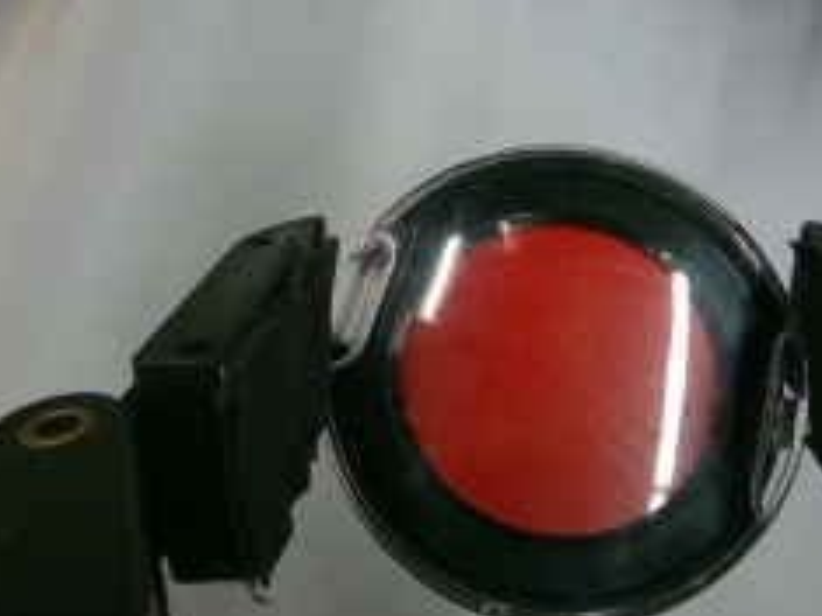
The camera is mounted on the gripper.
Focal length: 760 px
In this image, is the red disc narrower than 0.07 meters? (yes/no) yes
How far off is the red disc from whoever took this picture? roughly 0.084 meters
